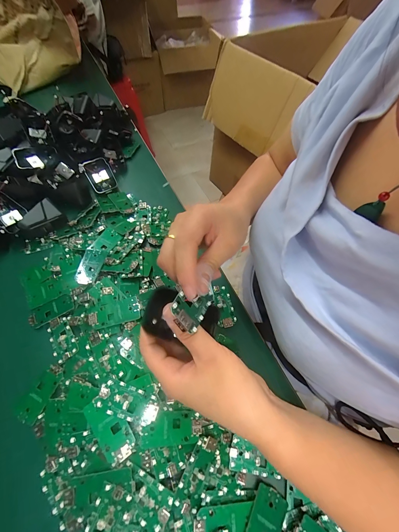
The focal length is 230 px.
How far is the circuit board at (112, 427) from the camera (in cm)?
23.8
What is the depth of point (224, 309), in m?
0.340
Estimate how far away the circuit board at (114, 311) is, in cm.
30.4
